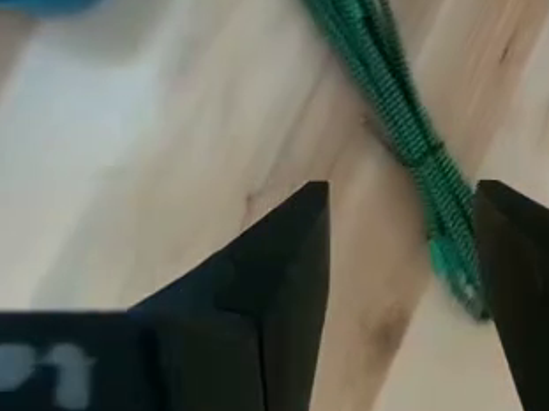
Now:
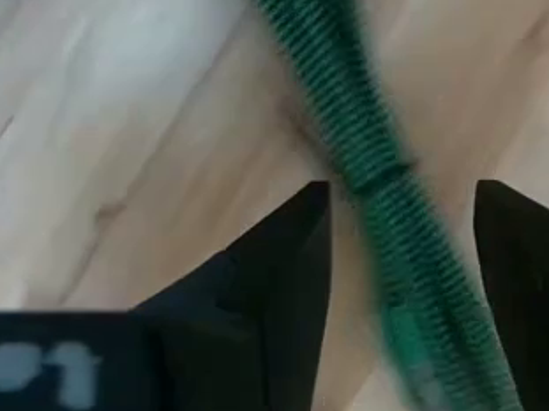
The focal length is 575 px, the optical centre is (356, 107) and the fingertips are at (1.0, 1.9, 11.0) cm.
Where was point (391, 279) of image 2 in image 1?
[434, 219]
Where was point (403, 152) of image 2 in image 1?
[436, 136]
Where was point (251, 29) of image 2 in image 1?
[333, 67]
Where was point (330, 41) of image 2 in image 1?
[384, 70]
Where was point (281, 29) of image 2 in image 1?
[357, 65]
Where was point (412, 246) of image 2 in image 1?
[445, 197]
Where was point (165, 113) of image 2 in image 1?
[284, 127]
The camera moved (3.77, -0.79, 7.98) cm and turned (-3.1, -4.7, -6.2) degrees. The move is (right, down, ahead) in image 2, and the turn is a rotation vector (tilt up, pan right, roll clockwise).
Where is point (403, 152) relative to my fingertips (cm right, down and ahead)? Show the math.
Same point in image 1: (436, 136)
Lens distortion: small
Without the rotation = (436, 136) rotated by (3.1, 4.7, 6.2) degrees = (483, 116)
Shift in x = 483 - 403 = 80 px
Pixels from centre = 483 - 356 = 127 px
Depth = (focal length × move right - pixels from centre × move ahead) / shift = (575 × 3.77 - 127 × 7.98) / 80 = (2167.75 - 1013.46) / 80 = 1154.29 / 80 = 14.4 cm
Right of the camera = (x - centre x) × depth / focal length = (403 - 356) × 14.4 / 575 = 1.2 cm
Down from the camera = (y - centre y) × depth / focal length = (152 - 107) × 14.4 / 575 = 1.1 cm
Offset = (right, down, depth) - fingertips = (1.2, 1.1, 14.4) - (1.0, 1.9, 11.0) = (0.2, -0.8, 3.4) cm
Is that point where the fingertips would close? no
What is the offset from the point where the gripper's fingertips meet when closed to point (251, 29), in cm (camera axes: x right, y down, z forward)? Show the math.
Same point in image 1: (333, 67)
Lens distortion: small
Without the rotation = (333, 67) rotated by (3.1, 4.7, 6.2) degrees = (386, 36)
Shift in x = 386 - 251 = 135 px
Pixels from centre = 386 - 356 = 30 px
Depth = (focal length × move right - pixels from centre × move ahead) / shift = (575 × 3.77 - 30 × 7.98) / 135 = (2167.75 - 239.4) / 135 = 1928.35 / 135 = 14.3 cm
Right of the camera = (x - centre x) × depth / focal length = (251 - 356) × 14.3 / 575 = -2.6 cm
Down from the camera = (y - centre y) × depth / focal length = (29 - 107) × 14.3 / 575 = -1.9 cm
Offset = (right, down, depth) - fingertips = (-2.6, -1.9, 14.3) - (1.0, 1.9, 11.0) = (-3.6, -3.8, 3.3) cm
Is that point where the fingertips would close? no
